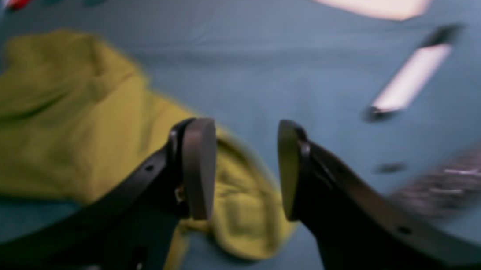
real distance the white paper at <394, 0> to the white marker at <415, 73> - 10.6 cm
gripper opening for the white marker at <415, 73> - 3.1 cm
